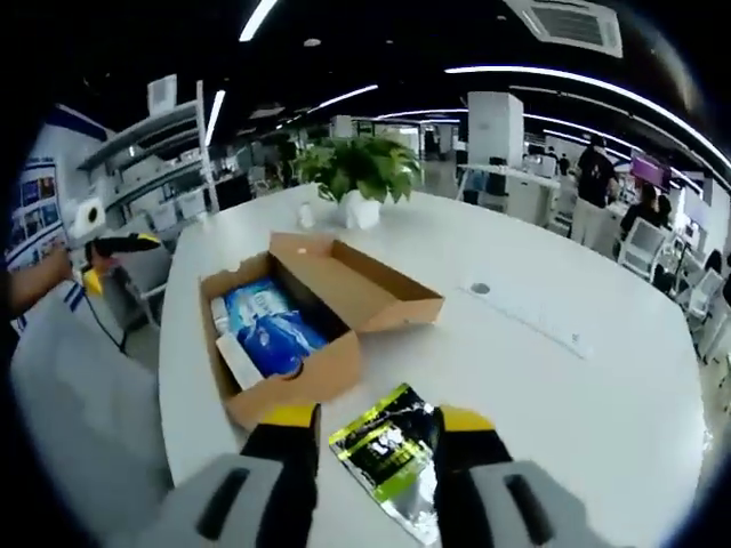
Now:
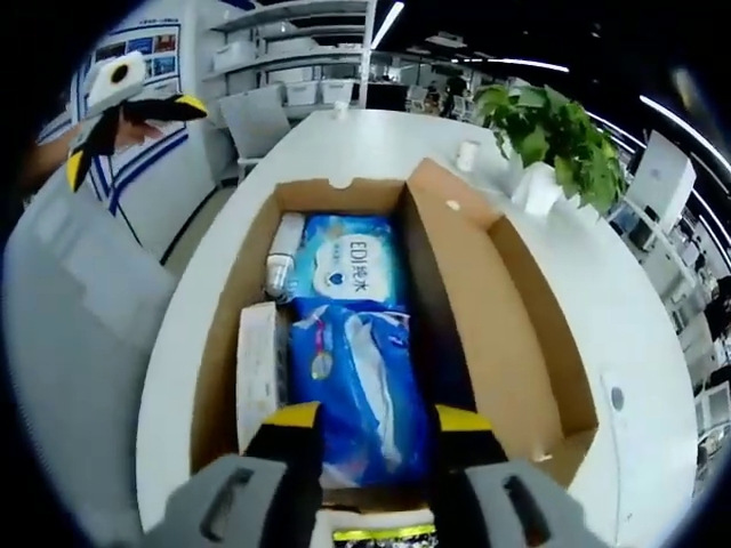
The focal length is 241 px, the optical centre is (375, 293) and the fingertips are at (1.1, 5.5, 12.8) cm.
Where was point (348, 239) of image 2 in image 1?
[252, 298]
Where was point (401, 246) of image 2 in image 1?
[283, 286]
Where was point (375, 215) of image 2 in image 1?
[260, 278]
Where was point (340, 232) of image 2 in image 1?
[246, 296]
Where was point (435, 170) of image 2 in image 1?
[281, 236]
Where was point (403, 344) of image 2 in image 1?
[301, 318]
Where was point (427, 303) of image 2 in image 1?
[305, 299]
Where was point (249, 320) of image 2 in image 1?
[222, 344]
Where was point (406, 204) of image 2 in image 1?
[275, 264]
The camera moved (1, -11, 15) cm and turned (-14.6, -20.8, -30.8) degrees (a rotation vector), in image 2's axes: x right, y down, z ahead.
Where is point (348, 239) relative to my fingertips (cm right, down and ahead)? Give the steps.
Same point in image 1: (252, 298)
Lens distortion: too large to triangulate
Depth ~ 29.4 cm
Right of the camera ~ -3.4 cm
Down from the camera ~ -6.8 cm
Offset = (right, down, depth) - fingertips = (-3.4, -6.8, 29.4) - (1.1, 5.5, 12.8) = (-4.5, -12.3, 16.6) cm
Between the fingers? no
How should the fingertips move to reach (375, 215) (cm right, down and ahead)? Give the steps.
Same point in image 1: (260, 278)
Lens distortion: too large to triangulate
Depth ~ 30.2 cm
Right of the camera ~ -0.1 cm
Down from the camera ~ -10.3 cm
Offset = (right, down, depth) - fingertips = (-0.1, -10.3, 30.2) - (1.1, 5.5, 12.8) = (-1.2, -15.8, 17.4) cm
Between the fingers? no
